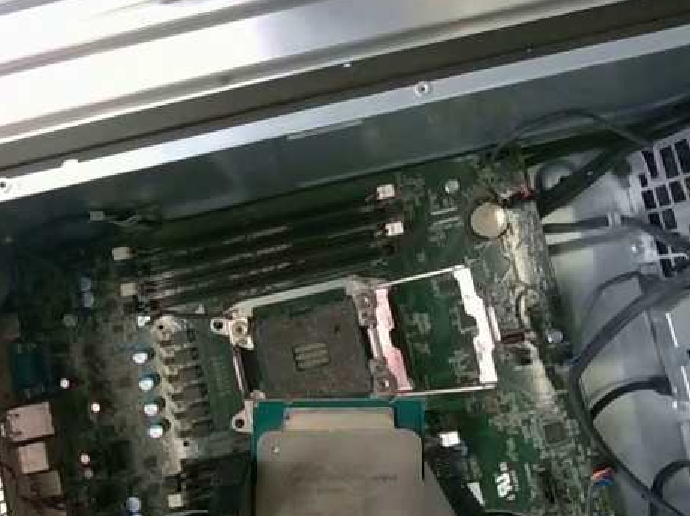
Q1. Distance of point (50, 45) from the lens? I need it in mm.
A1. About 358mm.

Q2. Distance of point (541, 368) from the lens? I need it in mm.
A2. About 338mm.

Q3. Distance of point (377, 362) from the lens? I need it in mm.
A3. About 328mm.

